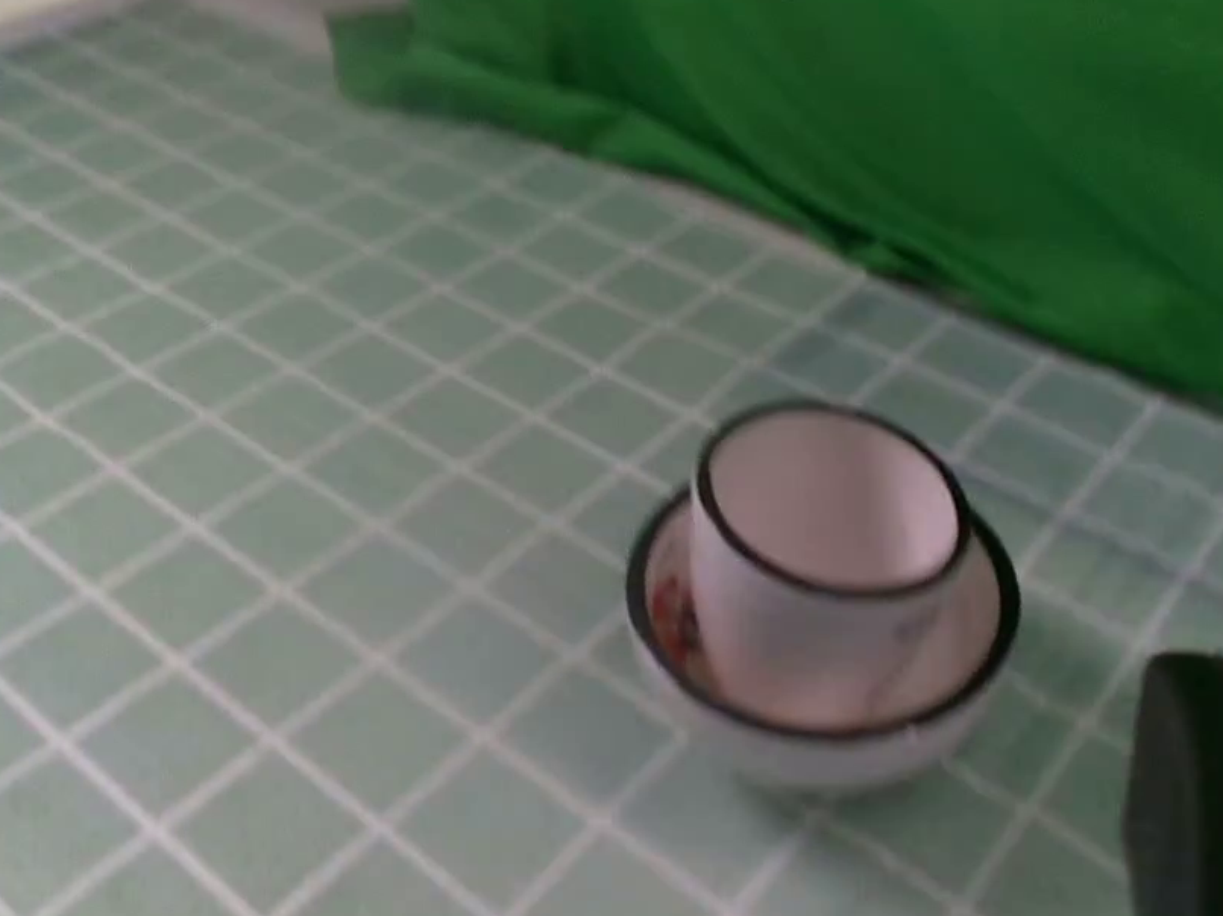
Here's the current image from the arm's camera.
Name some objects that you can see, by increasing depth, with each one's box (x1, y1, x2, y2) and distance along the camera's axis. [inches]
- white bowl: [625, 490, 1021, 793], 14.4 in
- white cup: [690, 402, 973, 728], 16.1 in

